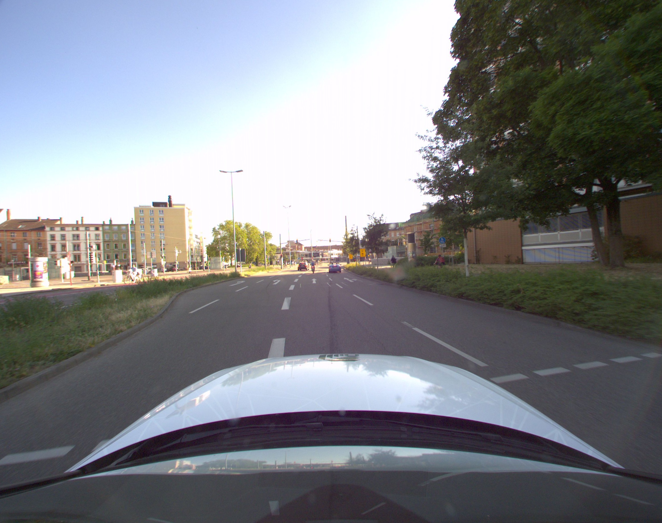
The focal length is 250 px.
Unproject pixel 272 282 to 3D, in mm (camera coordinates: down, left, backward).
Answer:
(1776, 5025, -19580)

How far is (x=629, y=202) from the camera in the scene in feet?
60.2

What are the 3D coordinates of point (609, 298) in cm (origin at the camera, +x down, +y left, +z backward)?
(76, -545, -494)

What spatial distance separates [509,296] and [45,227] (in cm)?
12138

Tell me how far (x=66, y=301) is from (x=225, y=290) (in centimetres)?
699

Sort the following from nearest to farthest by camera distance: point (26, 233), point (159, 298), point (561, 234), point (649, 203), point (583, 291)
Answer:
point (583, 291), point (159, 298), point (649, 203), point (561, 234), point (26, 233)

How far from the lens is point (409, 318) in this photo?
6.45 meters

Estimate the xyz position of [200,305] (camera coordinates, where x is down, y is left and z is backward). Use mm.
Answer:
(1679, 5047, -9253)

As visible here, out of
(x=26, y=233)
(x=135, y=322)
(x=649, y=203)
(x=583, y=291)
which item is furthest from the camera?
(x=26, y=233)

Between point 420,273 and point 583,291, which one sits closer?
point 583,291

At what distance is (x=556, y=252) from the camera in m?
22.5

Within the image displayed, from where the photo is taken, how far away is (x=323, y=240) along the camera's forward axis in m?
52.2

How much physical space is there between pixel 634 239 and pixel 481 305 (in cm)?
2063

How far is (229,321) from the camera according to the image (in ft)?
21.6

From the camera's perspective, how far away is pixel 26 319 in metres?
6.09

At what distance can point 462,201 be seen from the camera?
28.5 ft

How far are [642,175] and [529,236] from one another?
60.5ft

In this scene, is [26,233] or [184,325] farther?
[26,233]

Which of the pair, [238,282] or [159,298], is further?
[238,282]

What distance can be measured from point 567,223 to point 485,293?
2165 centimetres

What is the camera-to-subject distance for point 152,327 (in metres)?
6.09

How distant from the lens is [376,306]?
838 cm

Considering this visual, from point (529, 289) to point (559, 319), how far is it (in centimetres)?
96
